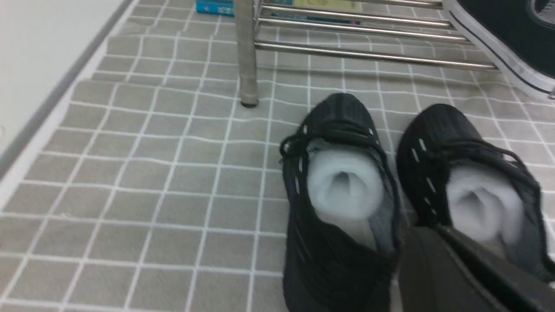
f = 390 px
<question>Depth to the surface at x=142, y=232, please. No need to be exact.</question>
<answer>Estimated at 36 cm.</answer>
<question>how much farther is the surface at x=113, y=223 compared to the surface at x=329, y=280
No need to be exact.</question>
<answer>9 cm farther.</answer>
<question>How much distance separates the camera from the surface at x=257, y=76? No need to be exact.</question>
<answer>I'd say 53 cm.</answer>
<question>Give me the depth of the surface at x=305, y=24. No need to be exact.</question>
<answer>56 cm or so.</answer>
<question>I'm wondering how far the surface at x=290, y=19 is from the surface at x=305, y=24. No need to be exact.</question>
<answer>Best guess: 3 cm.</answer>
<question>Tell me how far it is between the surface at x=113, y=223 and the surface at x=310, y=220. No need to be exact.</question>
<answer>~19 cm</answer>
